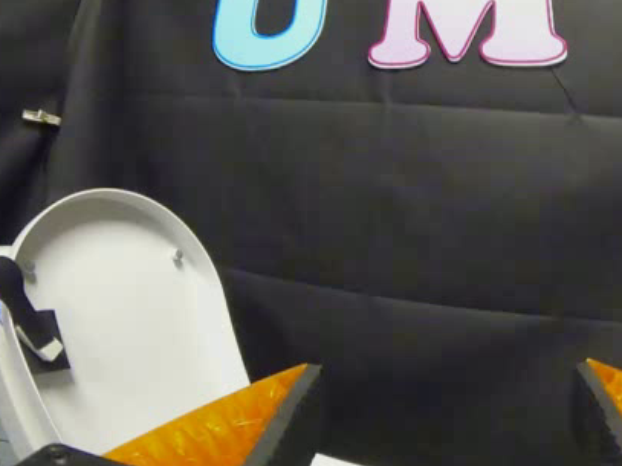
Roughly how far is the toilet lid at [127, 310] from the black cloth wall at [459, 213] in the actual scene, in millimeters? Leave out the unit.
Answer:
533
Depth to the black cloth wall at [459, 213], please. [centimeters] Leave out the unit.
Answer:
78.8
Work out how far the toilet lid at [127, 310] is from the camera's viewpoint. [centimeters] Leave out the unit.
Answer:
60.7
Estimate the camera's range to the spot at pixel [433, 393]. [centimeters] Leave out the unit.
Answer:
82.9
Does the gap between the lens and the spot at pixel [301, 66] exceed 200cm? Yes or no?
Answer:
No
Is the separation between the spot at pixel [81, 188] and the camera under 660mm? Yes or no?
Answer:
No
